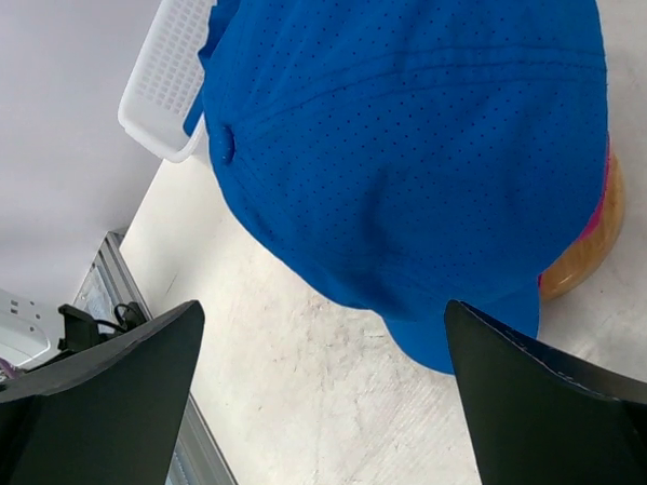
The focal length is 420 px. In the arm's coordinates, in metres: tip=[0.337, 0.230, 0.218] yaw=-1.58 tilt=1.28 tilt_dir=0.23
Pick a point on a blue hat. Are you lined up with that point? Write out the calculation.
Blue hat: at (407, 147)
Spot straight below the gripper: (505, 357)
Error right in the picture: about 0.043 m (measured parallel to the ground, though from here the point appears left of the landing spot)
Error up in the picture: about 0.044 m
Picture right, in the arm's axes = (cos(yaw), sin(yaw)) = (cos(-1.58), sin(-1.58)) = (-0.009, -1.000)
Picture up, in the arm's axes = (-sin(yaw), cos(yaw)) = (1.000, -0.009)
Move = error right * picture right + error up * picture up = 0.043 * (-0.009, -1.000) + 0.044 * (1.000, -0.009) = (0.044, -0.043) m
New position = tip + move = (0.337, 0.230) + (0.044, -0.043) = (0.381, 0.187) m
Length of the move = sqrt(0.044^2 + (-0.043)^2) = 0.062 m
Lined up (within 0.02 m)? 0.062 >= 0.02, so no
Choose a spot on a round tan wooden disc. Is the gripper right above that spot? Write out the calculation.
Round tan wooden disc: at (585, 255)
Spot straight below the gripper: (505, 357)
Error right in the picture: about 0.063 m
Error up in the picture: about 0.058 m
Picture right, in the arm's axes = (cos(yaw), sin(yaw)) = (cos(-1.58), sin(-1.58)) = (-0.009, -1.000)
Picture up, in the arm's axes = (-sin(yaw), cos(yaw)) = (1.000, -0.009)
Move = error right * picture right + error up * picture up = 0.063 * (-0.009, -1.000) + 0.058 * (1.000, -0.009) = (0.057, -0.064) m
New position = tip + move = (0.337, 0.230) + (0.057, -0.064) = (0.394, 0.166) m
Length of the move = sqrt(0.057^2 + (-0.064)^2) = 0.086 m
Lined up (within 0.02 m)? 0.086 >= 0.02, so no
